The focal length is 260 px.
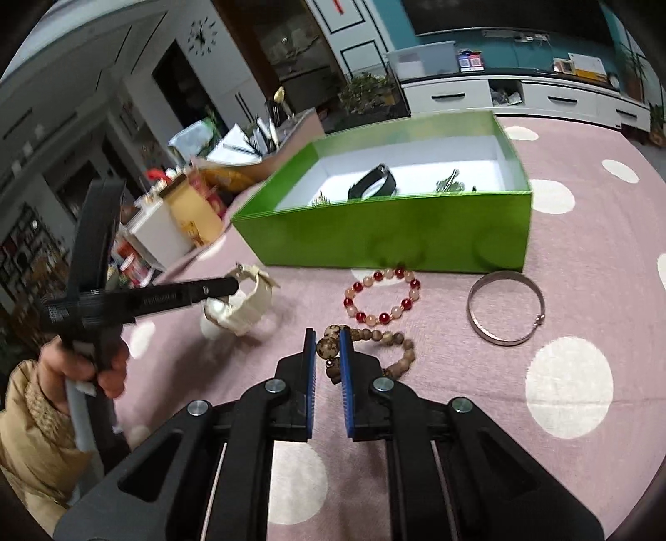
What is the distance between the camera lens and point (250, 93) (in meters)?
2.178

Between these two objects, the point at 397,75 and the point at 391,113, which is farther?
the point at 391,113

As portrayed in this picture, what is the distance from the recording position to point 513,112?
43.21 inches

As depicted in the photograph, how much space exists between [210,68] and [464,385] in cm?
334.8

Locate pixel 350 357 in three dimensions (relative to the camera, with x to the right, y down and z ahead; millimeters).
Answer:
(8, 35, 100)

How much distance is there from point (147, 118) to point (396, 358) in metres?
4.093

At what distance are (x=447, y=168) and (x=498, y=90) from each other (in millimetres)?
1627

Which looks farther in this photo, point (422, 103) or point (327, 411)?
point (422, 103)

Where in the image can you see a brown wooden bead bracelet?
[383, 337]

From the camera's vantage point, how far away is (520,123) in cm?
31.4

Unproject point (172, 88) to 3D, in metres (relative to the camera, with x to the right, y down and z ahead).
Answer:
(-2.372, -2.747, 2.566)

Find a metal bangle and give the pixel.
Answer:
(506, 308)

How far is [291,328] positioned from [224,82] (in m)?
3.113

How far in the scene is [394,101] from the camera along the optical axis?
1.572 meters

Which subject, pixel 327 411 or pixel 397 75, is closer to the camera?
pixel 327 411

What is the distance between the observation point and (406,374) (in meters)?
0.151

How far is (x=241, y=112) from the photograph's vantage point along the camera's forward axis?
2.426 meters

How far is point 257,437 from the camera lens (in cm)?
5.5

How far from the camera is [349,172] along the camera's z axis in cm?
38.5
